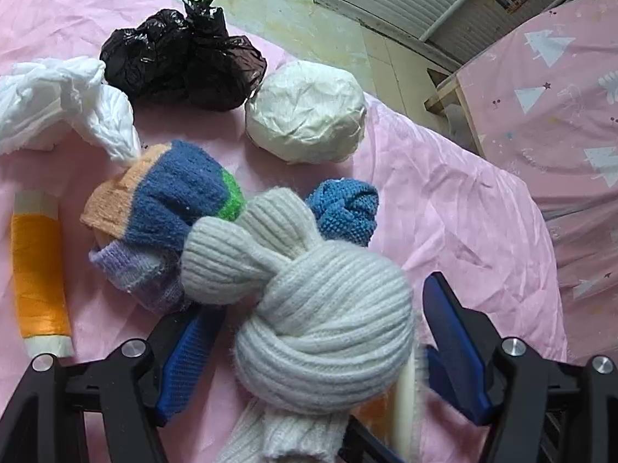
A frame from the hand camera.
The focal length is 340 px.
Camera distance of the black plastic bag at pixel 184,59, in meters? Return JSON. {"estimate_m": 0.120}
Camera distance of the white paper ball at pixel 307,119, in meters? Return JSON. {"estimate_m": 0.138}
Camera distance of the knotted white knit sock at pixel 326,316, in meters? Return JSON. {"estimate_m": 0.081}
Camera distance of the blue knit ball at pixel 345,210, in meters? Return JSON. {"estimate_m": 0.134}
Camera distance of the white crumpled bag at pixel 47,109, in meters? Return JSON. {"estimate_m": 0.062}
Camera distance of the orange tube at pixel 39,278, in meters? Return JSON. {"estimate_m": 0.076}
